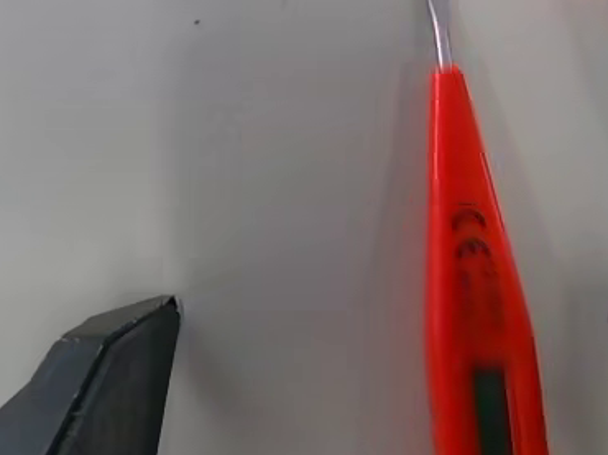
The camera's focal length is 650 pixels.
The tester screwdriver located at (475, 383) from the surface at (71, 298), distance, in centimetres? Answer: 6.3 centimetres
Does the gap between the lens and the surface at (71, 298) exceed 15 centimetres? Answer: No
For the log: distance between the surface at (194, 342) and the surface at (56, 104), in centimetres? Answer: 4.5 centimetres
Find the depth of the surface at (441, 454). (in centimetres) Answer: 9.2 centimetres
